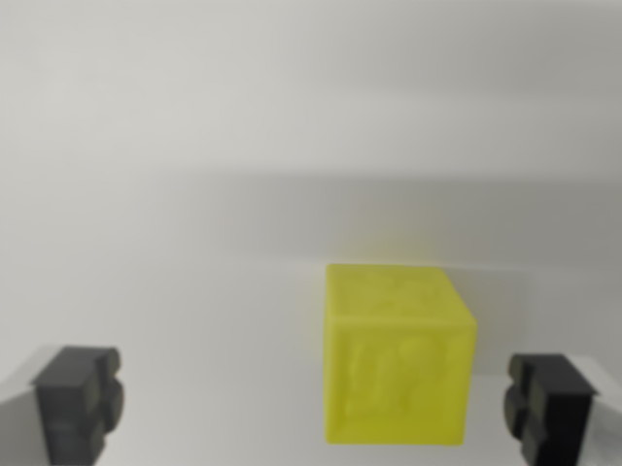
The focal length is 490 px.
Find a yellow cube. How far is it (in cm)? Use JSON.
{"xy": [400, 330], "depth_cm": 17.5}
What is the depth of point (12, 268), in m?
0.224
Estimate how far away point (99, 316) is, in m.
0.231
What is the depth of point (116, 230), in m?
0.219
